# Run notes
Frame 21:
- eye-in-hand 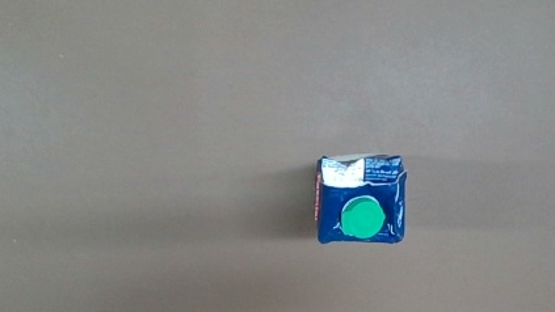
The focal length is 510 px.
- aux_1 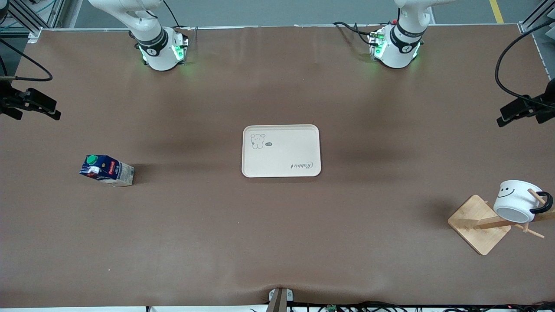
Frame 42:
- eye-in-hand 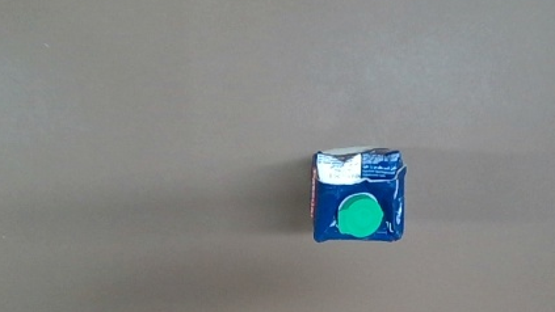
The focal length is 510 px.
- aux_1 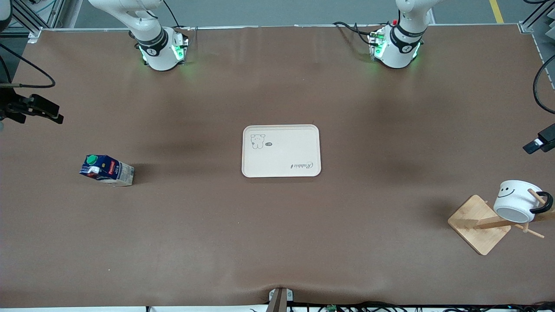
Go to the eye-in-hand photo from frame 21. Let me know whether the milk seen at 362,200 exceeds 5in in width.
no
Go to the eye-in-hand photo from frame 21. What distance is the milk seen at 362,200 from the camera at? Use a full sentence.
The camera sees the milk seen at 362,200 at a depth of 15.5in.
